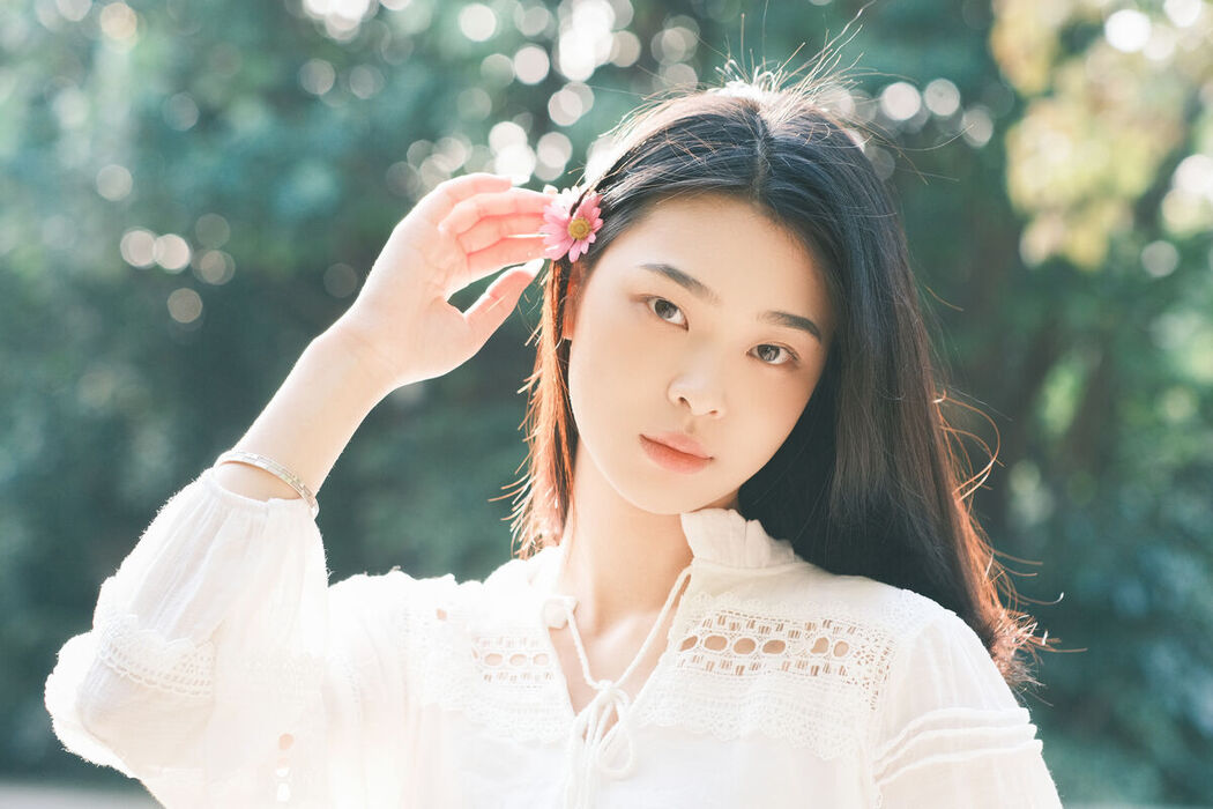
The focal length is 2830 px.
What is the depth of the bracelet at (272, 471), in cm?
145.0
